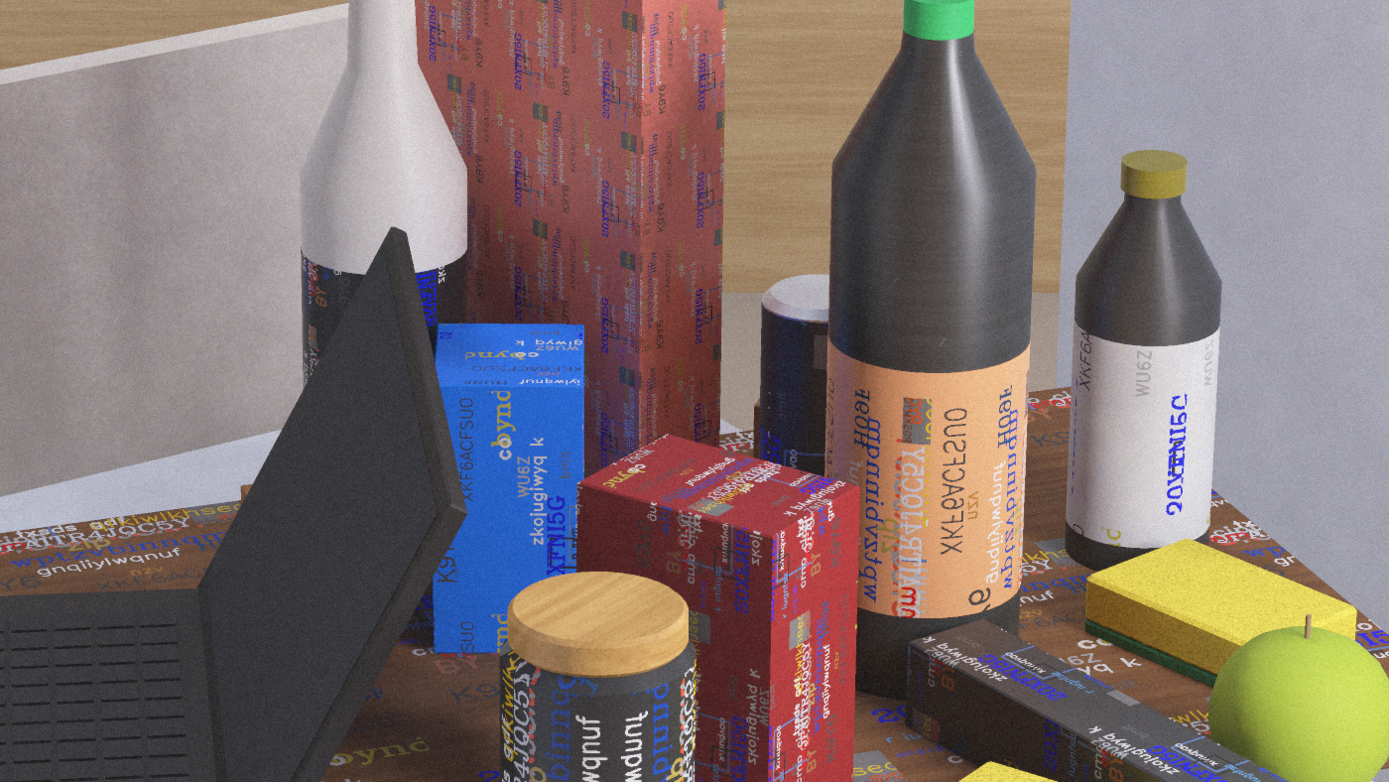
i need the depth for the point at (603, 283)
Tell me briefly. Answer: Somewhere near 242 centimeters.
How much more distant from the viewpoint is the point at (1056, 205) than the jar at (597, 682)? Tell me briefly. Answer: 292 centimeters, approximately.
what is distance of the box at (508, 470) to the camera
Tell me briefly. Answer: Roughly 236 centimeters from the viewpoint.
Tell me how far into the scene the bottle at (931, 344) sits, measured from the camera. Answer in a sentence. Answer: The depth is 229 centimeters.
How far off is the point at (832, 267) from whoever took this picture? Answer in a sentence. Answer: I'd say 231 centimeters.
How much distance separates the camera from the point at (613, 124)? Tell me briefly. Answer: About 239 centimeters from the camera.
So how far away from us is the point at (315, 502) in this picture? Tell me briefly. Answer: Roughly 228 centimeters.
